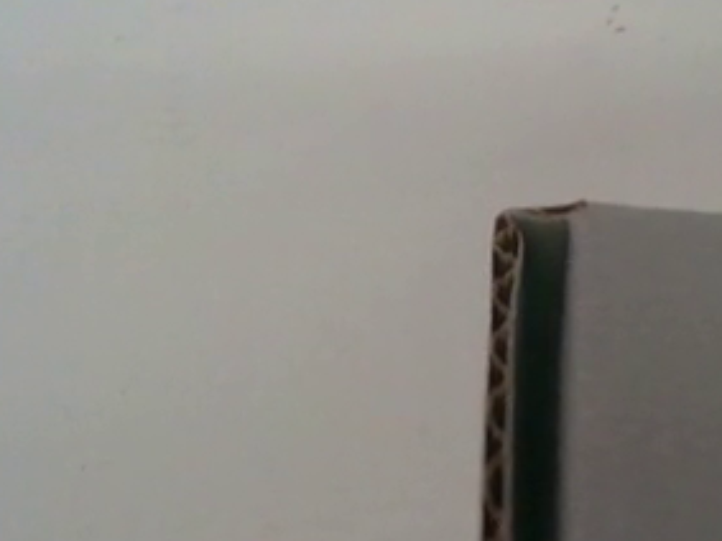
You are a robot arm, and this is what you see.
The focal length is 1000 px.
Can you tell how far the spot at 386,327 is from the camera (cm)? 21.5 centimeters
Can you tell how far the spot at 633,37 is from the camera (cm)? 23.5 centimeters
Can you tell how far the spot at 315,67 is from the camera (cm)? 24.3 centimeters
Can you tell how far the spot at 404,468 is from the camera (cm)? 20.2 centimeters
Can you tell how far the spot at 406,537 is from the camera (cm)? 19.7 centimeters
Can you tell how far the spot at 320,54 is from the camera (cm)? 24.5 centimeters
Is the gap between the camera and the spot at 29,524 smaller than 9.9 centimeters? No
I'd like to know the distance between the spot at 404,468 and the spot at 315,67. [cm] 9.7 centimeters
